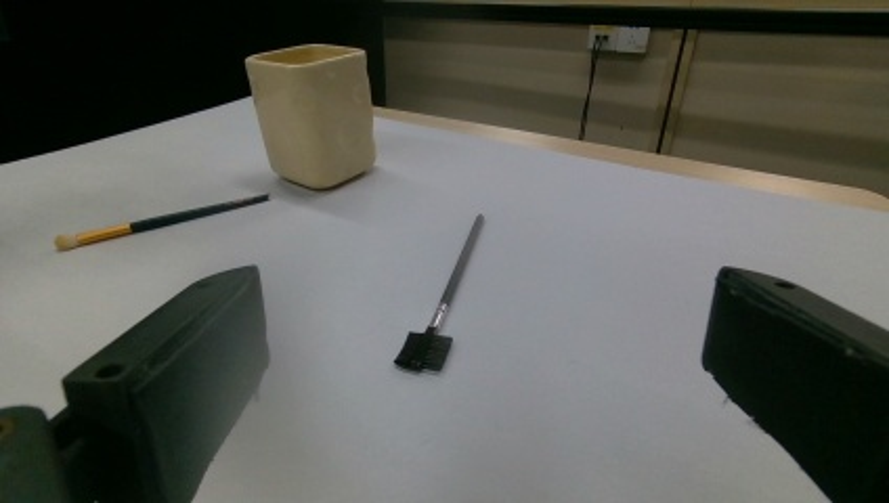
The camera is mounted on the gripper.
Is the cup's width under 0.07 m?
A) Yes B) No
-> B) No
I need the actual distance from the black brush @ [424, 351] to the cup @ [309, 86], not the on-screen one.
A) 0.135 m B) 0.424 m C) 0.239 m D) 0.076 m
-> C) 0.239 m
